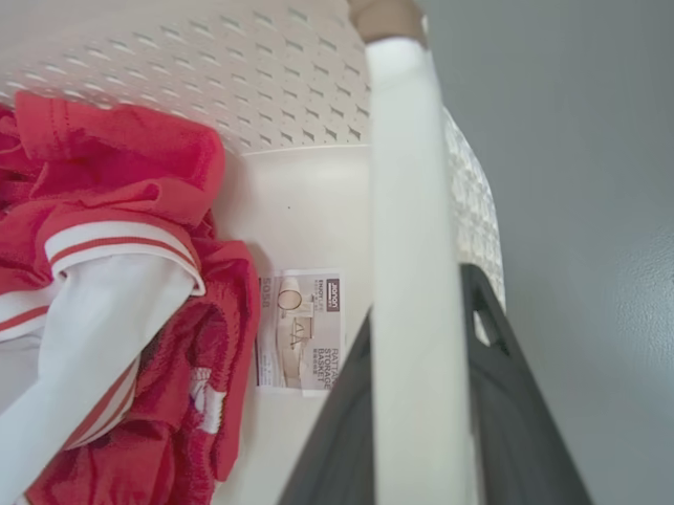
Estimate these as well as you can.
**Which has the larger depth value, point (308,233) or point (30,291)?**
point (308,233)

**Please estimate how far point (308,233) lies from point (30,291). In centimetres, please. Leave out the unit.**
11.1

**How far back from the lens is point (182,170) (centimetres)? Leave out the unit.**
23.6

**I'm wondering how far point (65,119) is from point (347,297). In centimetres, please. Leave out the unit.**
13.6

**At what distance from the camera does point (65,119) appear (centimetres)? Leave out the unit.**
21.7

**If I'm looking through this camera, how far away is point (347,297) (centimetres)? Leave out the unit.**
24.0

**Is the gap between the camera and point (58,139) smaller than 10 cm?**
Nope.

**From where this photo was taken, how far away is point (101,451) (centimetres)? Leave out the unit.**
21.9

